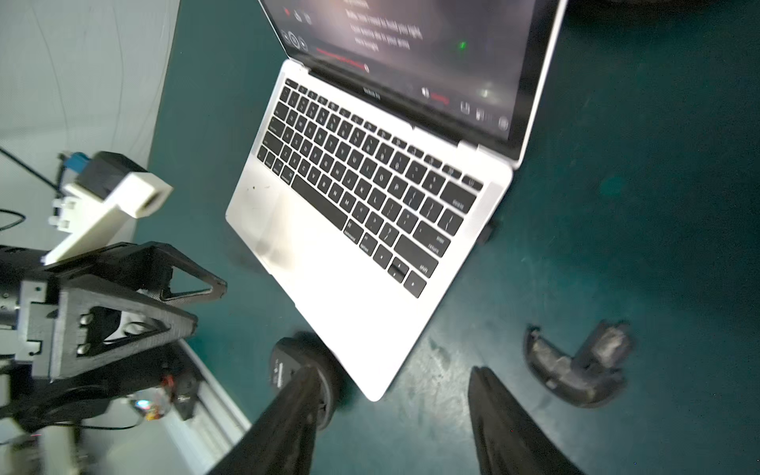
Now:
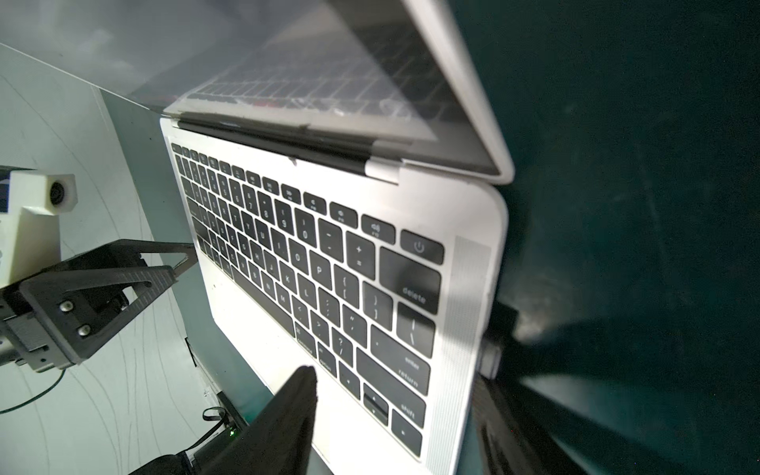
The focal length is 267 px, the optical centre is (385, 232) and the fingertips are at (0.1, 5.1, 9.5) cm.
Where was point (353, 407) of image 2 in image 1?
[378, 273]
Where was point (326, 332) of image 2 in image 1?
[379, 225]
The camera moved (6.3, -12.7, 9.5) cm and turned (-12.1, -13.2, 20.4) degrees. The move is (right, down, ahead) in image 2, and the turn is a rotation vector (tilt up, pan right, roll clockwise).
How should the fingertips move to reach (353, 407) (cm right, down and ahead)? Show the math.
In image 1: (378, 273)
Lens distortion: small
Without the rotation = (378, 273) rotated by (12.1, 13.2, -20.4) degrees = (444, 206)
Shift in y = 206 − 407 = -201 px
Pixels from centre = 206 − 232 = -26 px
Depth = (focal length × move down − pixels from centre × move ahead) / shift = (267 × (-12.7) − (-26) × 9.5) / (-201) = (-3390.9 − (-247)) / (-201) = -3143.9 / (-201) = 15.6 cm
Right of the camera ≈ -1.9 cm
Down from the camera ≈ 9.5 cm
From the fingertips = (right, down, depth) − fingertips = (-1.9, 9.5, 15.6) − (0.1, 5.1, 9.5) = (-2.0, 4.4, 6.1) cm
Would closing now pinch that exact spot? no
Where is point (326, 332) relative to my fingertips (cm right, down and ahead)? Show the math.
In image 1: (379, 225)
Lens distortion: small
Without the rotation = (379, 225) rotated by (12.1, 13.2, -20.4) degrees = (428, 159)
Shift in y = 159 − 332 = -173 px
Pixels from centre = 159 − 232 = -73 px
Depth = (focal length × move down − pixels from centre × move ahead) / shift = (267 × (-12.7) − (-73) × 9.5) / (-173) = (-3390.9 − (-693.5)) / (-173) = -2697.4 / (-173) = 15.6 cm
Right of the camera ≈ -3.4 cm
Down from the camera ≈ 5.4 cm
From the fingertips = (right, down, depth) − fingertips = (-3.4, 5.4, 15.6) − (0.1, 5.1, 9.5) = (-3.5, 0.3, 6.1) cm
Would closing now pinch that exact spot? no
